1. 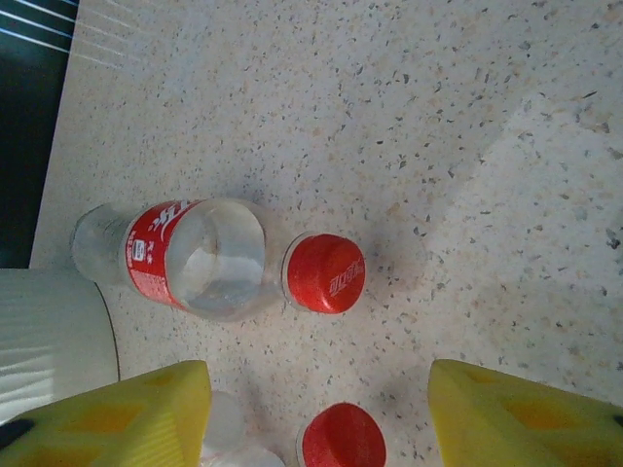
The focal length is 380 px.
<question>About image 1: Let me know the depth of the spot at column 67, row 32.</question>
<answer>45.4 centimeters</answer>
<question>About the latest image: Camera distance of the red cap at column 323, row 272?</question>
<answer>13.7 centimeters</answer>
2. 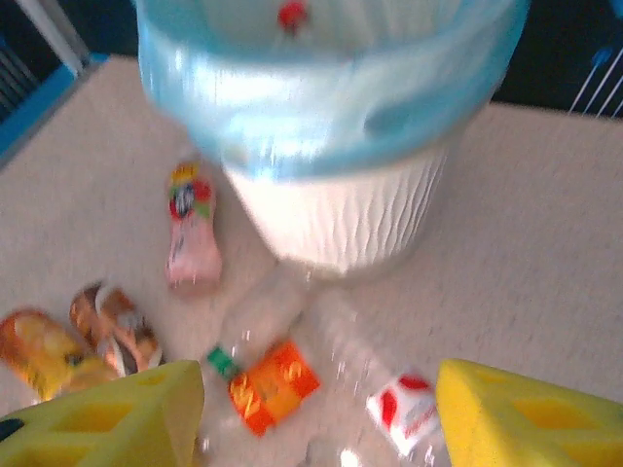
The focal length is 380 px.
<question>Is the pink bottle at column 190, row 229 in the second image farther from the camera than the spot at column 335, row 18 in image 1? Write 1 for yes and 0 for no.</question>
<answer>1</answer>
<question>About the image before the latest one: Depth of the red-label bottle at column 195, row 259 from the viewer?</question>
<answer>17.0 centimeters</answer>
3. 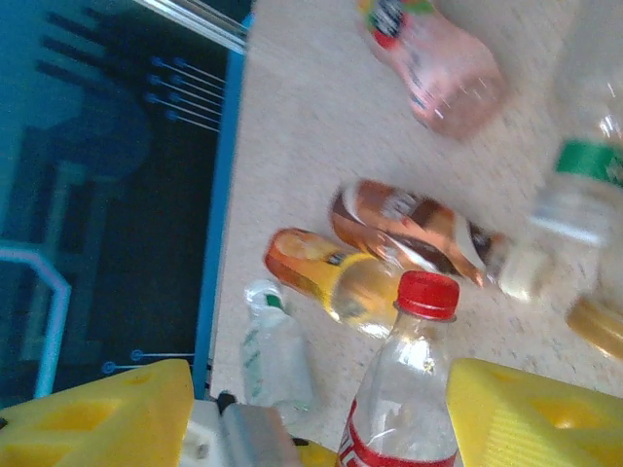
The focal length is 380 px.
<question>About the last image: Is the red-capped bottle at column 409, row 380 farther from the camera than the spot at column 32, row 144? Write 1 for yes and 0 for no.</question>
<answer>0</answer>
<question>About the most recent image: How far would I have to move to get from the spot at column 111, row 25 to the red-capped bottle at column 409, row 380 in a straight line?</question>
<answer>75.4 centimeters</answer>
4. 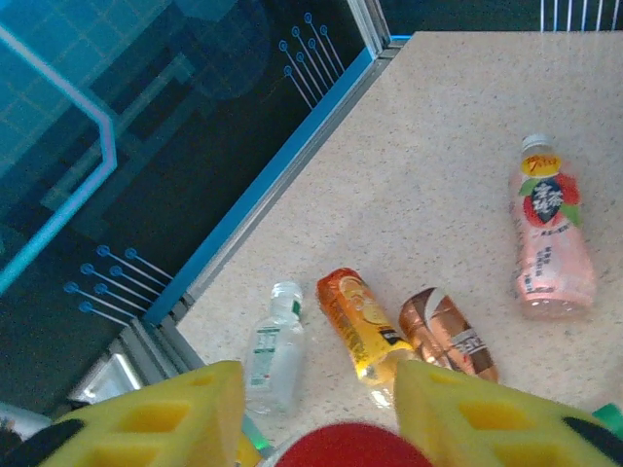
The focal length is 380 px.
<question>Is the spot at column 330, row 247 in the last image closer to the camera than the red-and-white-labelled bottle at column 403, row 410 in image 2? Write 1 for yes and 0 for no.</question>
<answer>0</answer>
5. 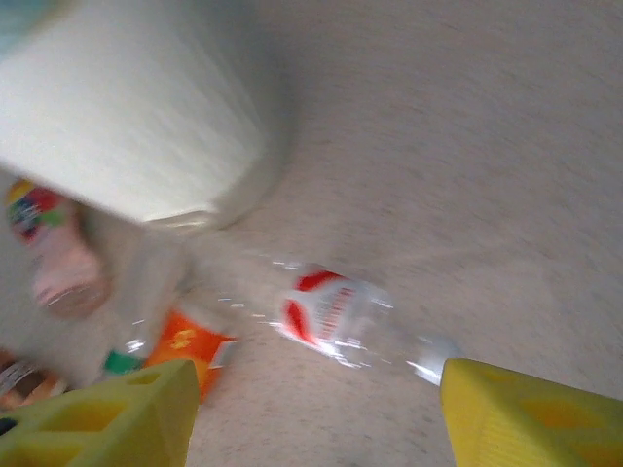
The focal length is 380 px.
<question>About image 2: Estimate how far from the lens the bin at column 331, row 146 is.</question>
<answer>23.1 centimeters</answer>
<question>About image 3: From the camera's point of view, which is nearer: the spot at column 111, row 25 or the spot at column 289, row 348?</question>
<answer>The spot at column 289, row 348</answer>
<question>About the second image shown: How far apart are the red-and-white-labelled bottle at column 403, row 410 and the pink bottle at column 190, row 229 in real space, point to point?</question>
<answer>29.9 centimeters</answer>
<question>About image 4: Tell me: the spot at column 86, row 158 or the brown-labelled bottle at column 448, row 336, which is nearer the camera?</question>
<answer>The brown-labelled bottle at column 448, row 336</answer>
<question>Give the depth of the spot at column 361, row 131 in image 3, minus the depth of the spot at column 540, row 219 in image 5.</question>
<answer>10.5 centimeters</answer>
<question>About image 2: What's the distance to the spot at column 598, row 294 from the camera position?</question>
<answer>41.4 centimeters</answer>
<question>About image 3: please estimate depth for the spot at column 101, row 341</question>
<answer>58.7 centimeters</answer>
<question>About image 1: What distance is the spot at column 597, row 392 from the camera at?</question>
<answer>11.9 centimeters</answer>
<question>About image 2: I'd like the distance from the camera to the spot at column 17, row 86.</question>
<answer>71.7 centimeters</answer>
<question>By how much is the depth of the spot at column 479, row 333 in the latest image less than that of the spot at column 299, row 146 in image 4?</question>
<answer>49.1 centimeters</answer>
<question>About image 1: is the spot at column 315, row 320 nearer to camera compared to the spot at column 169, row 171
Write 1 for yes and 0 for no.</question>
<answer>1</answer>
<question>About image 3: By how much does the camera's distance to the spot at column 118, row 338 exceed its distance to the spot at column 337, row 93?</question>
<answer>14.6 centimeters</answer>
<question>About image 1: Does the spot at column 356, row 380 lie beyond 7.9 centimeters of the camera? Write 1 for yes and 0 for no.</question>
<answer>1</answer>
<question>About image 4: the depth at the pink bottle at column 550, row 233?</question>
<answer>35.8 centimeters</answer>
